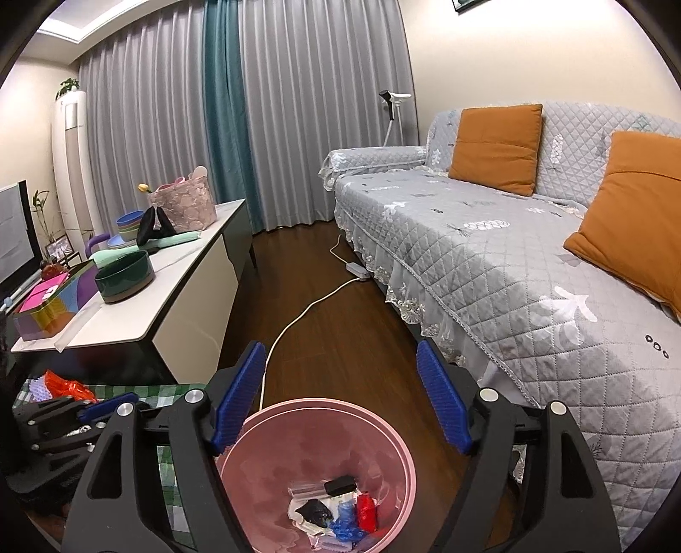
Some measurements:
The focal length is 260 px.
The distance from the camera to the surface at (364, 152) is 151.2 cm.
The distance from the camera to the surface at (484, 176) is 92.7 cm.
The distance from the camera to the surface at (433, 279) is 54.2 cm.
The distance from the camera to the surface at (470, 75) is 104.7 cm.
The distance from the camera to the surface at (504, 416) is 6.4 cm.
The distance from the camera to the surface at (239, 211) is 112.7 cm.
